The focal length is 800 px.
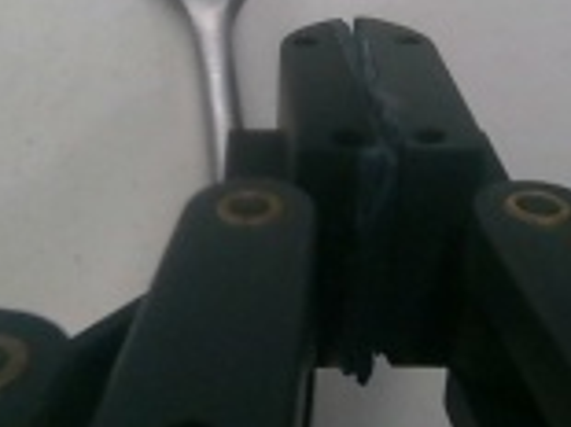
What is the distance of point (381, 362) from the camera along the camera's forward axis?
0.125 meters

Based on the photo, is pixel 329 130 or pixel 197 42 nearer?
pixel 329 130

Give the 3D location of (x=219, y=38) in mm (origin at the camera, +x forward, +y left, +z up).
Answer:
(123, 10, 27)

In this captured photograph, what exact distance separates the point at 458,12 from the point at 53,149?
6.8 centimetres

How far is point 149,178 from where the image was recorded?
0.120m

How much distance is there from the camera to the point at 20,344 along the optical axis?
0.220 feet

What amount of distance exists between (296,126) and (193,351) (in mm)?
34

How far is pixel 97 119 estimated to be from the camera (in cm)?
11.9

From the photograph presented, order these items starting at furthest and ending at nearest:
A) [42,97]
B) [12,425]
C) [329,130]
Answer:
[42,97] > [329,130] > [12,425]

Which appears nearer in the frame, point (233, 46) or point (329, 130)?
point (329, 130)

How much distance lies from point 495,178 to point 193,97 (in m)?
0.053

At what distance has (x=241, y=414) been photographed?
5.7 cm

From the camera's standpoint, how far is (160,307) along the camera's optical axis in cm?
6.7

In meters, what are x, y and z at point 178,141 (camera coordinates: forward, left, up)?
(0.121, 0.016, 0.011)

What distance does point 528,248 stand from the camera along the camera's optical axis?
0.075m

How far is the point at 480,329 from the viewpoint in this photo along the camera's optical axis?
83 millimetres

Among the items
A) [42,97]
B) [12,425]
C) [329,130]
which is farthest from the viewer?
[42,97]

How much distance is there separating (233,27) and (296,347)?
0.239 ft

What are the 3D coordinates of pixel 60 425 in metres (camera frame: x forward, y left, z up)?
(0.063, 0.017, -0.016)

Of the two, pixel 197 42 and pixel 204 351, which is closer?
pixel 204 351

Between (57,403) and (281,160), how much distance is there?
0.039m

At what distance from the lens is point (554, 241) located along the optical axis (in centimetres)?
7.6
